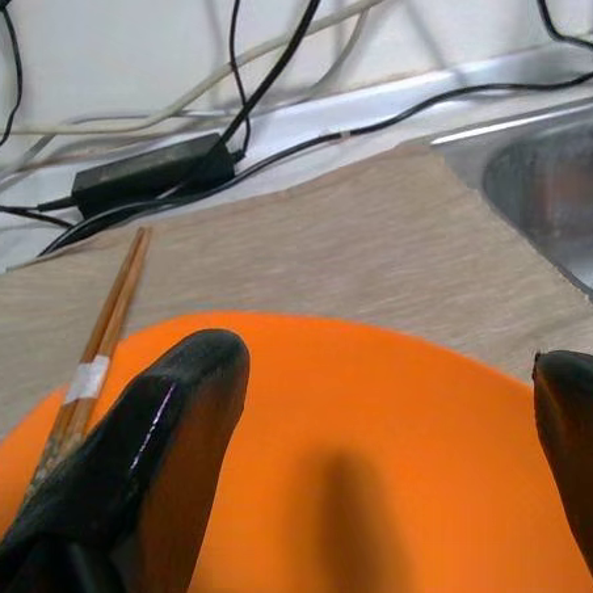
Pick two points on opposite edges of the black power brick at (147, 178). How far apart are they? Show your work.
Real size ≈ 13.6 cm
Edge pixels: (75, 200), (231, 155)
Apparent size = √((231 - 75)² + (200 - 155)²) = 162 px
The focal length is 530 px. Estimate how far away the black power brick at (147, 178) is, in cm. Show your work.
Distance = focal length · real size / apparent size = 530 · 13.6 / 162 = 44.5 cm
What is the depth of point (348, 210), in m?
0.38
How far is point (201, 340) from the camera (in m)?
0.10
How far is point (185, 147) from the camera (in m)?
0.47
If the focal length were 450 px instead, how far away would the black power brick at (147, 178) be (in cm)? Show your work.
Distance = focal length · real size / apparent size = 450 · 13.6 / 162 = 37.8 cm
